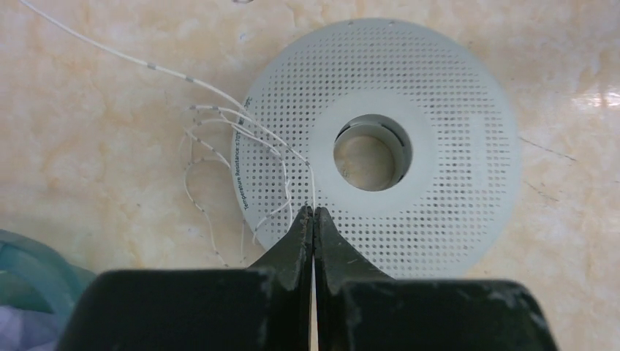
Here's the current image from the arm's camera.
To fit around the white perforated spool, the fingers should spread 19.2 cm.
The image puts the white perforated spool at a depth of 22.5 cm.
